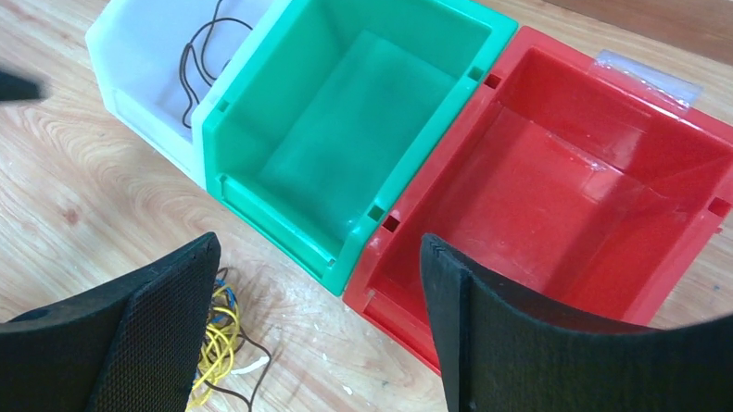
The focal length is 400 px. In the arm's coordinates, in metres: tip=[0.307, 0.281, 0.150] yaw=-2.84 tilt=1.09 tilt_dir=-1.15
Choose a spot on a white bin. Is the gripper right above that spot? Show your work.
White bin: at (164, 1)
Where the gripper would land: (353, 253)
Offset right in the picture ≈ -0.145 m
Offset up in the picture ≈ 0.188 m
Picture right, in the arm's axes = (cos(yaw), sin(yaw)) = (cos(-2.84), sin(-2.84)) = (-0.955, -0.297)
Picture up, in the arm's axes = (-sin(yaw), cos(yaw)) = (0.297, -0.955)
Move = offset right × picture right + offset up × picture up = -0.145 × (-0.955, -0.297) + 0.188 × (0.297, -0.955) = (0.194, -0.136) m
Target = tip + move = (0.307, 0.281) + (0.194, -0.136) = (0.501, 0.145) m
Length of the move = √(0.194² + (-0.136)²) = 0.237 m
Lined up (within 0.02 m)? 0.237 ≥ 0.02, so no
